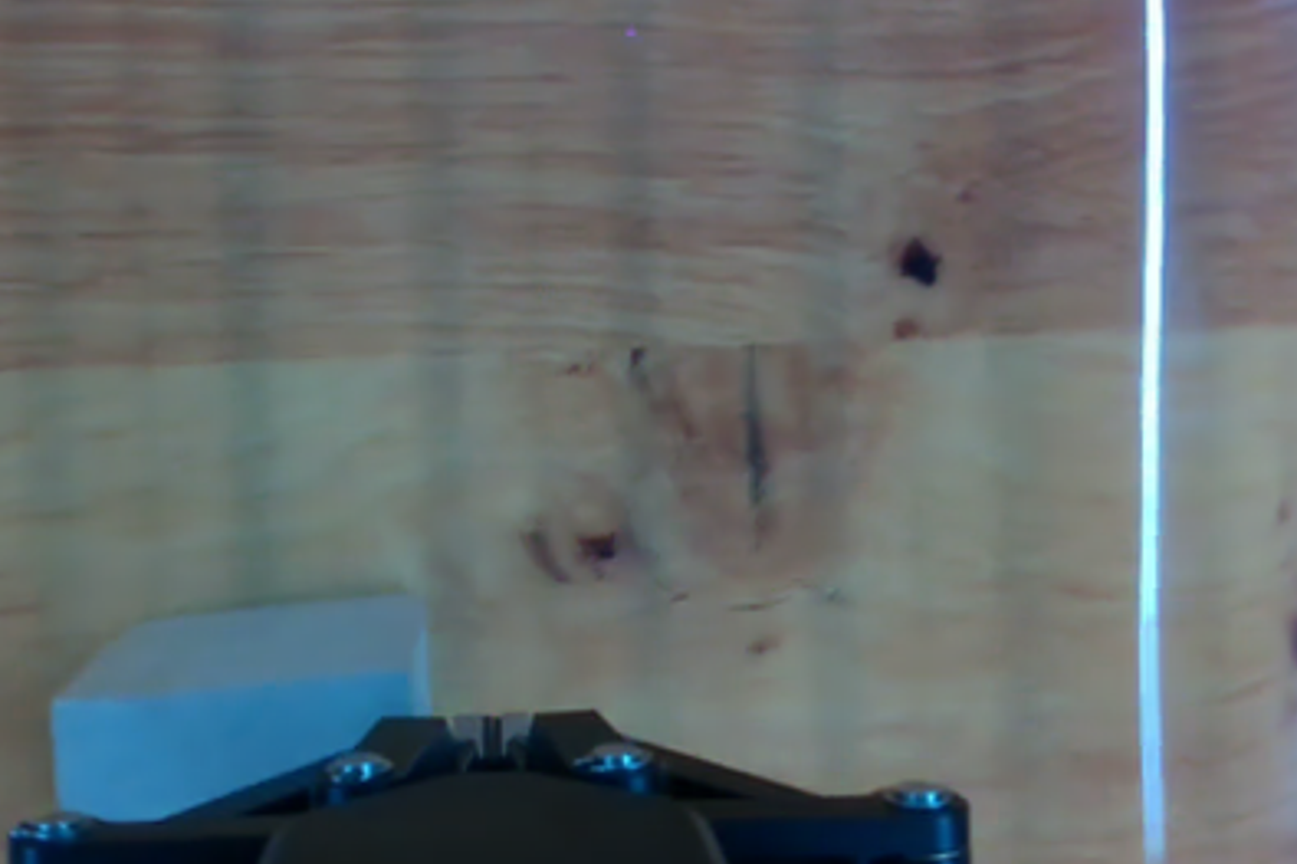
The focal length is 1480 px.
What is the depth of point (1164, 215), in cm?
31.8
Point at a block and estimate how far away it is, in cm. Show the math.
Location: (241, 704)
Opposite edges: (55, 752), (426, 629)
Size in the image = sqrt((426 - 55)^2 + (752 - 629)^2) = 391 px
True size ≈ 6.7 cm
Distance from the camera = focal length * true size / size in the image = 1480 * 6.7 / 391 = 25.4 cm
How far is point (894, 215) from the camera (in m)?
0.314
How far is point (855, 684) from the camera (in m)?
0.317
